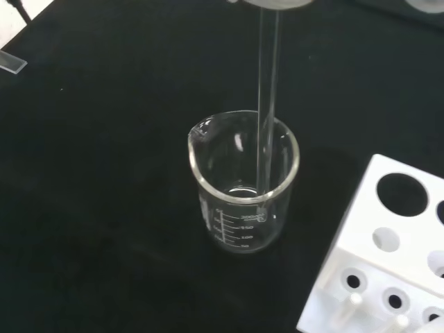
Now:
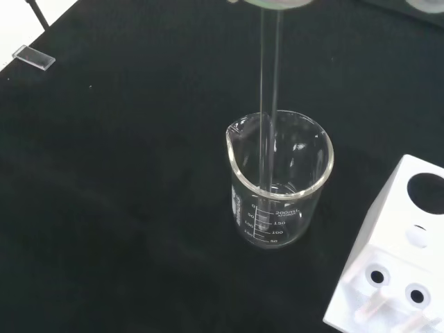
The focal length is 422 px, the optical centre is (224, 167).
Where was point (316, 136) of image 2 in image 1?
[282, 136]
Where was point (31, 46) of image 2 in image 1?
[3, 50]
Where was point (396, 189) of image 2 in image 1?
[365, 190]
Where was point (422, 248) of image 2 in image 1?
[391, 252]
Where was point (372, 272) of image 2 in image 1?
[348, 277]
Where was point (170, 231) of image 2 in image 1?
[140, 237]
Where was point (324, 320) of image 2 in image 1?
[297, 327]
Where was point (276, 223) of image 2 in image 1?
[244, 228]
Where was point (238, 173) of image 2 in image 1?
[201, 178]
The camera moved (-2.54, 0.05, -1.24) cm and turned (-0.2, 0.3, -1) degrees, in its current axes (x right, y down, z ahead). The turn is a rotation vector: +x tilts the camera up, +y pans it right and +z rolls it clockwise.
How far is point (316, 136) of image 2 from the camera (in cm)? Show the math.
Match in image 1: (282, 136)
Lens distortion: small
Corrected for the turn = (282, 136) rotated by (0.2, -0.3, 1) degrees = (280, 136)
Shift in x = 280 - 316 = -36 px
Pixels from centre = 280 - 224 = 56 px
Depth = (focal length * move right - pixels from centre * move ahead) / shift = (422 * (-2.54) - 56 * (-1.24)) / (-36) = (-1071.88 - (-69.44)) / (-36) = -1002.44 / (-36) = 27.8 cm
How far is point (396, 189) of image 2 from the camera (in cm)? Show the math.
Match in image 1: (365, 190)
Lens distortion: small
Corrected for the turn = (365, 190) rotated by (0.2, -0.3, 1) degrees = (362, 191)
Shift in x = 362 - 396 = -34 px
Pixels from centre = 362 - 224 = 138 px
Depth = (focal length * move right - pixels from centre * move ahead) / shift = (422 * (-2.54) - 138 * (-1.24)) / (-34) = (-1071.88 - (-171.12)) / (-34) = -900.76 / (-34) = 26.5 cm
